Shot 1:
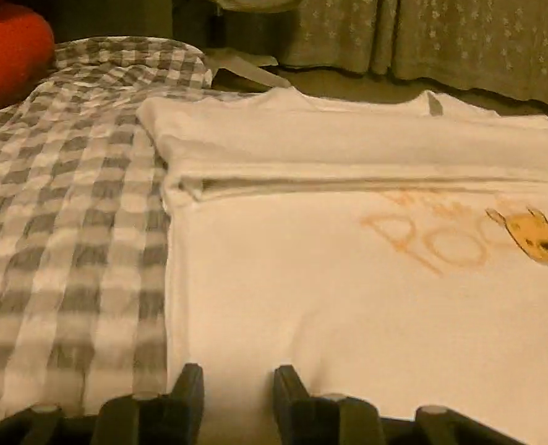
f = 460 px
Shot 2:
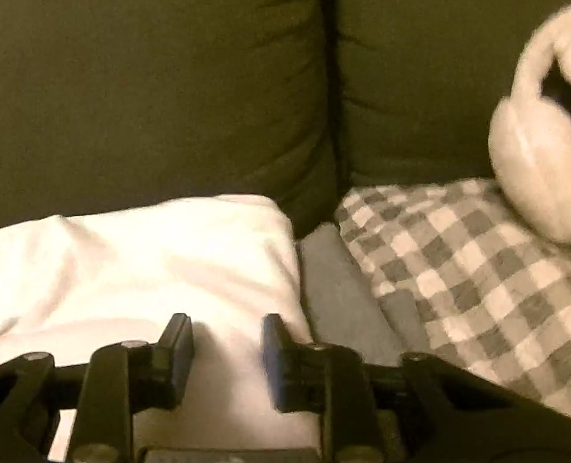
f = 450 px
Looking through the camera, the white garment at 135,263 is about 18.8 centimeters away.
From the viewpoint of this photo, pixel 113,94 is 25.0 centimeters away.
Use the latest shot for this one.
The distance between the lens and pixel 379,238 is 29.2 centimeters.
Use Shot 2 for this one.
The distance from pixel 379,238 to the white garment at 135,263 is 16.4 centimeters.
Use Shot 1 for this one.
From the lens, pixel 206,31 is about 153.6 centimeters away.
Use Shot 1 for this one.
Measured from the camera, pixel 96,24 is 56.7 centimeters away.
